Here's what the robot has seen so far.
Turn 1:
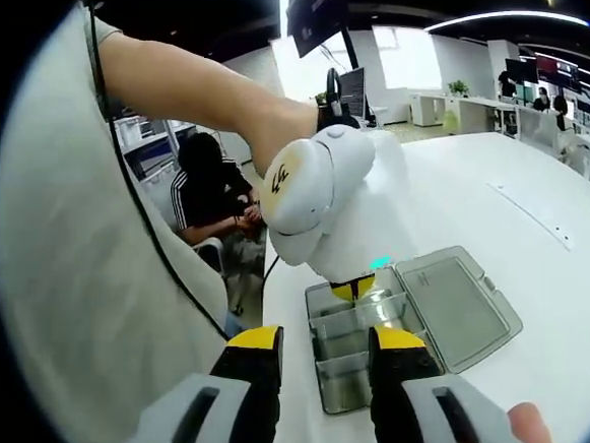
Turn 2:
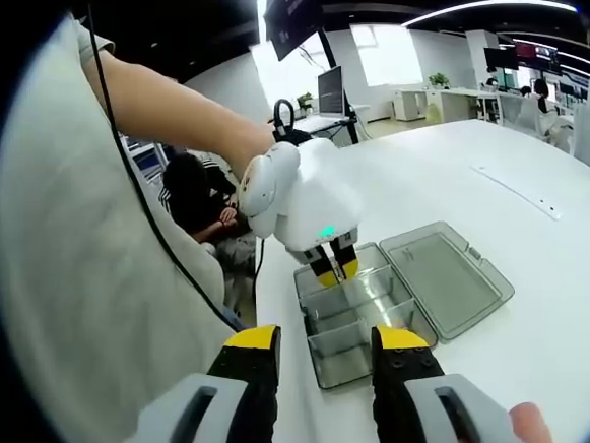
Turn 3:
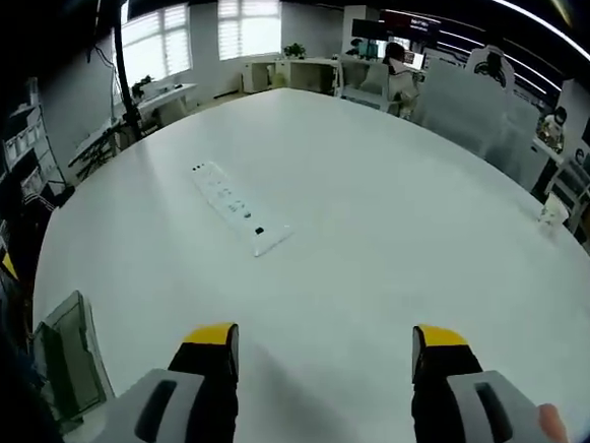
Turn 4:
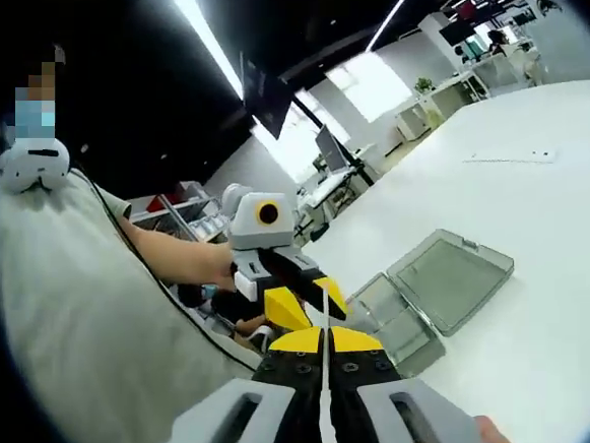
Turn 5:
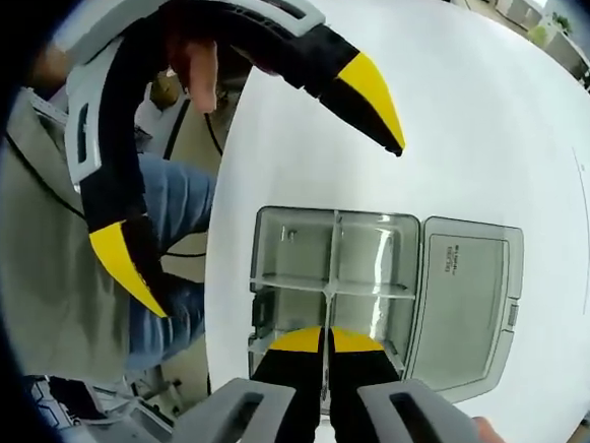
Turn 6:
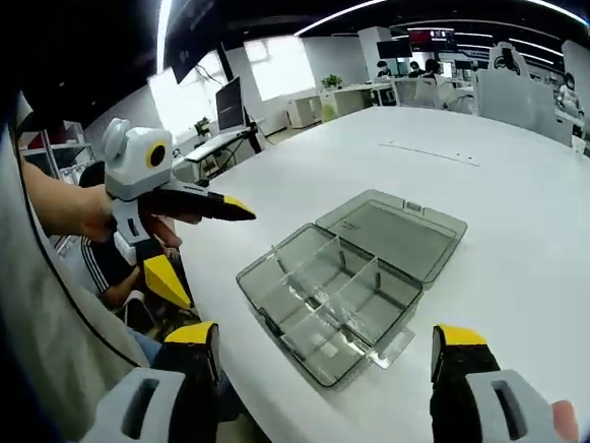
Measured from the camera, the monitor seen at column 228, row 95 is 83.8 cm away.
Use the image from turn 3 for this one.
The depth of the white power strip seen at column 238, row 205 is 30.4 cm.
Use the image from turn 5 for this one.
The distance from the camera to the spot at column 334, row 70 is 6.5 cm.
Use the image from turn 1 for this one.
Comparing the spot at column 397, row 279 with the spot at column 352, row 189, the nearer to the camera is the spot at column 352, row 189.
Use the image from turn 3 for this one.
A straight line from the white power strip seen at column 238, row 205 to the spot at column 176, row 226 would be 10.1 cm long.
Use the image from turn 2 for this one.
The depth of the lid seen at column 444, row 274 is 21.9 cm.
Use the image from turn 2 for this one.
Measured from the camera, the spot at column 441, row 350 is 15.8 cm away.
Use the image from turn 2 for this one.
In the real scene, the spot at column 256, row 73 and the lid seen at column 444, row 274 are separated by 461.8 cm, point to point.
